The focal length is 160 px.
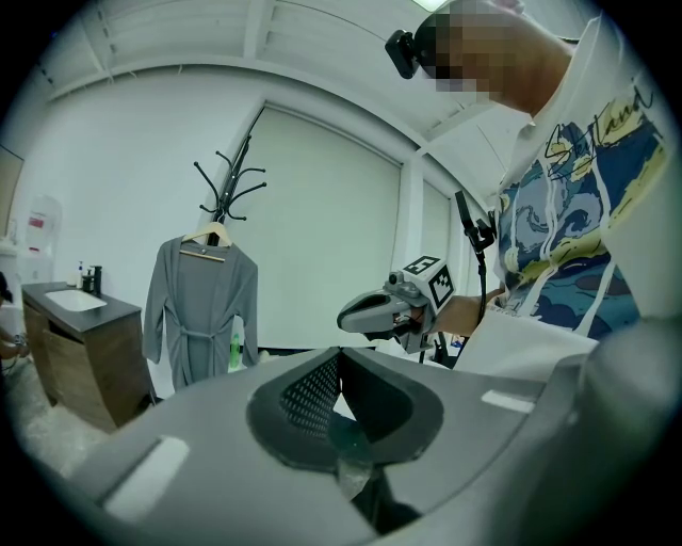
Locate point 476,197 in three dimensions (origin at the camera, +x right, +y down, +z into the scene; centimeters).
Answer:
(172.8, -94.4, 160.3)

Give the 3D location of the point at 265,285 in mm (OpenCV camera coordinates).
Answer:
(-514, 95, 1023)

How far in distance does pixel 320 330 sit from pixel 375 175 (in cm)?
141.2

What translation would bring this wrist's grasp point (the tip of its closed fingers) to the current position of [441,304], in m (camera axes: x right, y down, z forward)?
(0.146, -0.002, 0.113)

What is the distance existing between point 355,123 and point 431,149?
0.795 metres

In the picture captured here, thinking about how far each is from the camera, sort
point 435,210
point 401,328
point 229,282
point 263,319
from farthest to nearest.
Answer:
point 435,210 → point 263,319 → point 229,282 → point 401,328

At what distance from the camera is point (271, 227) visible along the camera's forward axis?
1.027 meters

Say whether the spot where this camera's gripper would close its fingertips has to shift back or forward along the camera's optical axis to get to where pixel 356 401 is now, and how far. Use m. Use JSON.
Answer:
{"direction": "back", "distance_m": 0.025}

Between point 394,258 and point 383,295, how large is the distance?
3.942 ft

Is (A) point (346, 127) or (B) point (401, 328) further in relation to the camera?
(A) point (346, 127)

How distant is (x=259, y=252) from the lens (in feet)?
3.292

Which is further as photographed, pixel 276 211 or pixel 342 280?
pixel 342 280

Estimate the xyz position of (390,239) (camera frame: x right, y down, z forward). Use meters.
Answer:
(0.434, -0.286, 1.396)

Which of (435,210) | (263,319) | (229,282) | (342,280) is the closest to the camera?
(229,282)

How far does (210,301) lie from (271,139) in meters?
1.227

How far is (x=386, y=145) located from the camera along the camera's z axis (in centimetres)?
127.3

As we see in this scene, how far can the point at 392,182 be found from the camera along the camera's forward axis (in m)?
1.406

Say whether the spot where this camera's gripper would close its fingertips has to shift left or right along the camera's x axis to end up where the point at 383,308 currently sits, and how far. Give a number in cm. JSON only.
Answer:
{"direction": "right", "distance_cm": 5.1}

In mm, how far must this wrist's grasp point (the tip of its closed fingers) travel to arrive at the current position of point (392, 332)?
158

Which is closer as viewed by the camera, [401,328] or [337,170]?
[401,328]

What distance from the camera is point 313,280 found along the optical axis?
3.759 feet

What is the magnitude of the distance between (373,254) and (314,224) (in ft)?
1.761

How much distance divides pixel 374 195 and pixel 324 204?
47.7cm

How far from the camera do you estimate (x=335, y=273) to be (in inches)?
47.36

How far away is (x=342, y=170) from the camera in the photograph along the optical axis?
3.956 ft

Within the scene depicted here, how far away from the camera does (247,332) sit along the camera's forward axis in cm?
61.5

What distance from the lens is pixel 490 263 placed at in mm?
2021
